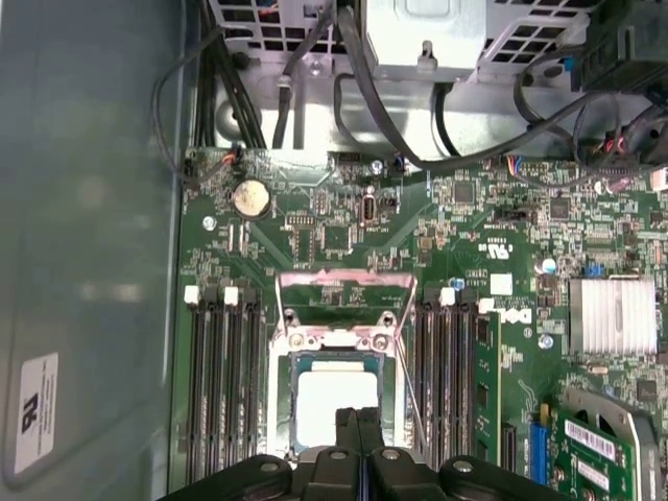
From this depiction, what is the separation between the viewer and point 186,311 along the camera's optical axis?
23.0 centimetres

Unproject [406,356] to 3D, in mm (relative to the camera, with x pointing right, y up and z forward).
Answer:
(42, -57, 234)

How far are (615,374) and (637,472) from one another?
86 millimetres

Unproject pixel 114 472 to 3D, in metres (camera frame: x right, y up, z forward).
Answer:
(-0.090, -0.089, 0.168)

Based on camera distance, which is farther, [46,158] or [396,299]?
[396,299]

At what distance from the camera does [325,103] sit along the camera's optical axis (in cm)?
25.9

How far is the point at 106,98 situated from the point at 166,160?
2.06 inches

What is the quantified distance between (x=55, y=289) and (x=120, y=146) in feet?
0.223

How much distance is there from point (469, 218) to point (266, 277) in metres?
0.123

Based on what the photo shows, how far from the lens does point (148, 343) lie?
0.201 m

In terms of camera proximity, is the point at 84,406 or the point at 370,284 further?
the point at 370,284

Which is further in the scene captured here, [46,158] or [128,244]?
[128,244]

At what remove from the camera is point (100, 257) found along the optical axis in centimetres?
15.3

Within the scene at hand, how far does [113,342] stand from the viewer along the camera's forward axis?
164 millimetres

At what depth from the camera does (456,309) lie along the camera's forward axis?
0.233m

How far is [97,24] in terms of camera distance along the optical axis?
0.479ft

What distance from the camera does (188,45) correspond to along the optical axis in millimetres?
234

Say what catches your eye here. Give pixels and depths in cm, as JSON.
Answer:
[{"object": "cpu", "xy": [336, 396], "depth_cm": 22.4}, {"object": "finned heatsink", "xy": [614, 313], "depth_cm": 23.4}, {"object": "green motherboard", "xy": [344, 240], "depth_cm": 23.9}]
